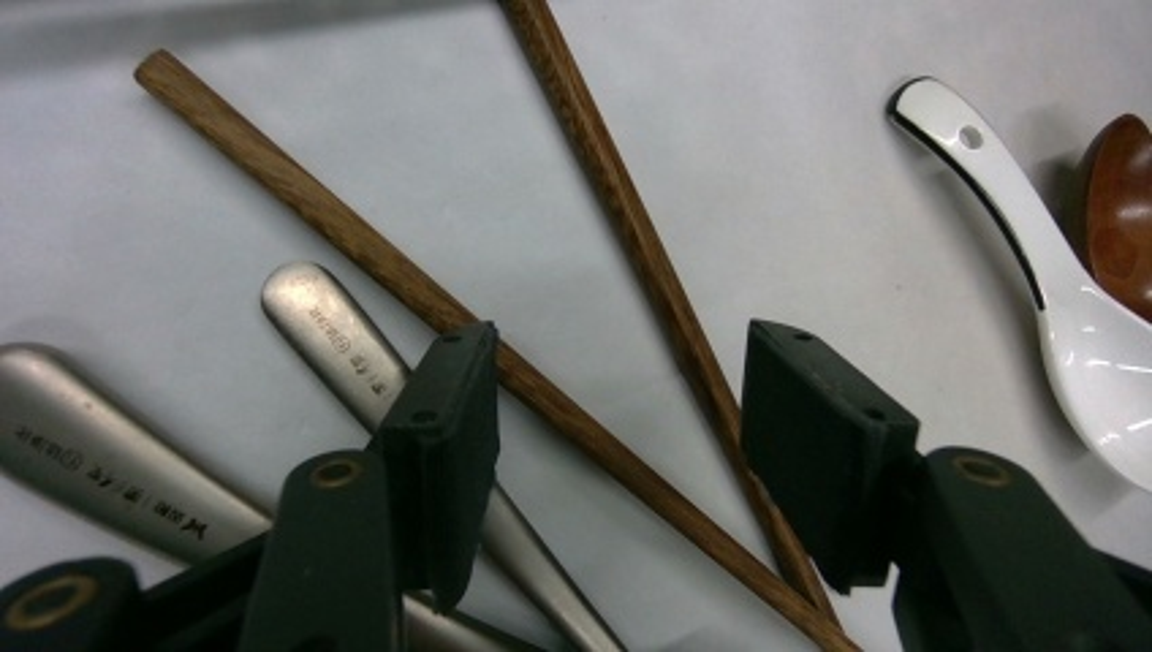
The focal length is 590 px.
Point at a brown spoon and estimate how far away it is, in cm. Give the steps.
Position in the image: (1109, 215)
Edges: (1108, 123), (1108, 292)
Span in pixels = 292 - 123 = 169 px
Actual span ≈ 4.6 cm
Distance from the camera = focal length · actual span / span in pixels = 590 · 4.6 / 169 = 16.1 cm
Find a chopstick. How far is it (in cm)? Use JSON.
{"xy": [175, 85], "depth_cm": 9.6}
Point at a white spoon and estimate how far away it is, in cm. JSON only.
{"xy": [1093, 335], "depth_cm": 15.9}
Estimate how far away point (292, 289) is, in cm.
10.1
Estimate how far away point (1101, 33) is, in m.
0.189
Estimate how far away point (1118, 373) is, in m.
0.161
